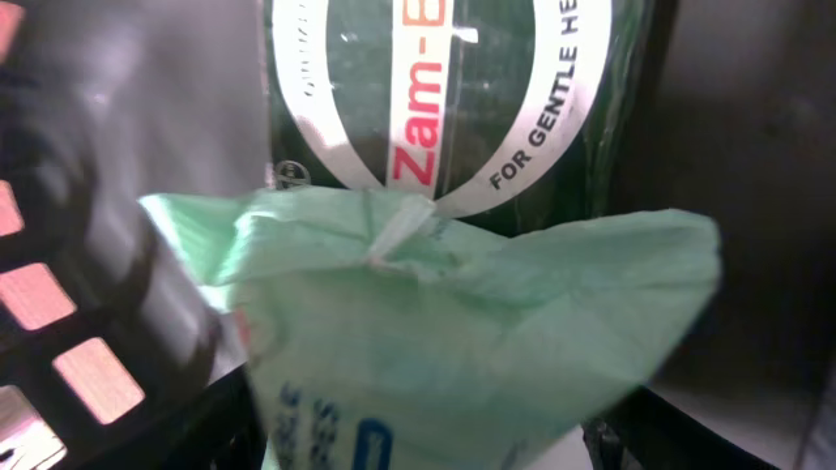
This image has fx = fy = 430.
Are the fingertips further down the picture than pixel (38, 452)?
No
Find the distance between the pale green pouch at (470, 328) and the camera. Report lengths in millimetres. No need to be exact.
Approximately 50 mm
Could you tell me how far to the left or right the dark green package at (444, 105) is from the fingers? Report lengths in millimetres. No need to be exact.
5 mm to the right
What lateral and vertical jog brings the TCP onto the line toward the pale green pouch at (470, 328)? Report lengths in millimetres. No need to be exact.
7 mm to the right, then 40 mm up
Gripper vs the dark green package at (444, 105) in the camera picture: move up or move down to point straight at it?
Up
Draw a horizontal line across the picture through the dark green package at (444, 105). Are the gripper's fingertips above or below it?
Below
